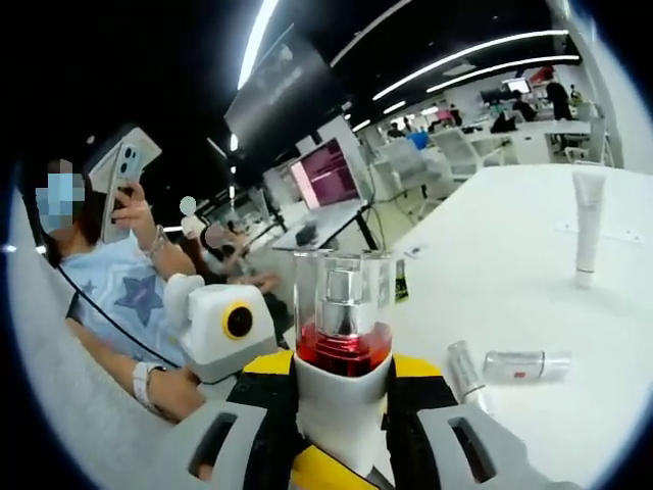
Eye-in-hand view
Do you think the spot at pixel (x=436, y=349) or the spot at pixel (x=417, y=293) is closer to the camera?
the spot at pixel (x=436, y=349)

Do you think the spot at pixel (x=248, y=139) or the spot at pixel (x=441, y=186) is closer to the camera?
the spot at pixel (x=248, y=139)

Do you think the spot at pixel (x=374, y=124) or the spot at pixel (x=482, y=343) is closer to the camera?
the spot at pixel (x=482, y=343)

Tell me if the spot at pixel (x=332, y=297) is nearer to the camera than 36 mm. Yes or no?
no

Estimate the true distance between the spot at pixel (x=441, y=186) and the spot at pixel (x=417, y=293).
about 2249 mm

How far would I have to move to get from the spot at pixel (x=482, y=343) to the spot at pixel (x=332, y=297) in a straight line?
about 284 mm

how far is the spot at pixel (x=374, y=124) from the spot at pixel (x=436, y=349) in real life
about 5384 mm

